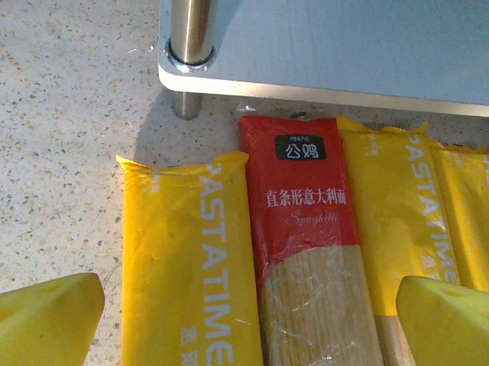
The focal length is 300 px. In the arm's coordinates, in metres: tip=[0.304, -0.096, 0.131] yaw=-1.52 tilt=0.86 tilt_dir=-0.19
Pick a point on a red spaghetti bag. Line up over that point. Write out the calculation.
Red spaghetti bag: at (316, 316)
Where the gripper would land: (207, 291)
Error right in the picture ≈ 0.069 m
Error up in the picture ≈ -0.015 m
Picture right, in the arm's axes = (cos(yaw), sin(yaw)) = (cos(-1.52), sin(-1.52)) = (0.051, -0.999)
Picture up, in the arm's axes = (-sin(yaw), cos(yaw)) = (0.999, 0.051)
Move = error right · picture right + error up · picture up = 0.069 · (0.051, -0.999) + (-0.015) · (0.999, 0.051) = (-0.011, -0.070) m
New position = tip + move = (0.304, -0.096) + (-0.011, -0.070) = (0.293, -0.166) m
Length of the move = √((-0.011)² + (-0.070)²) = 0.071 m
Lined up before the move (within 0.02 m)? 0.071 ≥ 0.02, so no
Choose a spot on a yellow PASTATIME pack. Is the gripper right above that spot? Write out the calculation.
Yellow PASTATIME pack: at (462, 168)
Where the gripper would land: (207, 291)
Error right in the picture ≈ 0.218 m
Error up in the picture ≈ 0.103 m
Picture right, in the arm's axes = (cos(yaw), sin(yaw)) = (cos(-1.52), sin(-1.52)) = (0.051, -0.999)
Picture up, in the arm's axes = (-sin(yaw), cos(yaw)) = (0.999, 0.051)
Move = error right · picture right + error up · picture up = 0.218 · (0.051, -0.999) + 0.103 · (0.999, 0.051) = (0.114, -0.213) m
New position = tip + move = (0.304, -0.096) + (0.114, -0.213) = (0.418, -0.309) m
Length of the move = √(0.114² + (-0.213)²) = 0.242 m
Lined up (within 0.02 m)? 0.242 ≥ 0.02, so no
